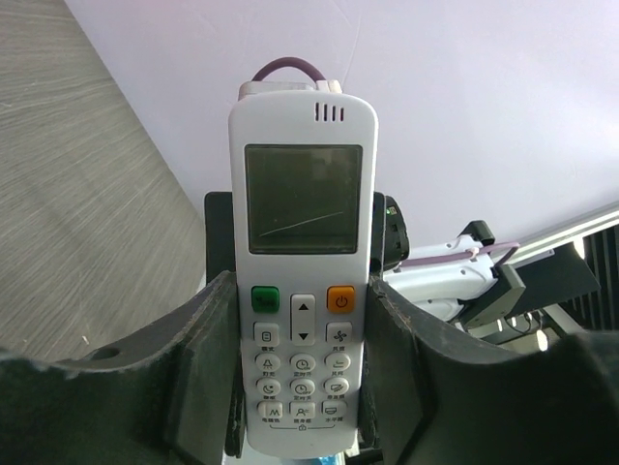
Which has the larger distance to the camera, the point at column 214, row 316 or the point at column 115, row 156?
a) the point at column 214, row 316
b) the point at column 115, row 156
b
Given the point at column 132, row 62 and the point at column 27, row 45, return the one farther from the camera.
a) the point at column 27, row 45
b) the point at column 132, row 62
b
How far does the camera sit from the point at column 436, row 399?
a) 4 centimetres
b) 6 centimetres
c) 10 centimetres
b
How far back is the point at column 103, row 190 relative to the point at column 568, row 351, as seen by the camera?
a) 39 centimetres
b) 20 centimetres
a
distance the point at column 27, row 45 and the point at column 103, row 190
a) 36 centimetres
b) 17 centimetres
b
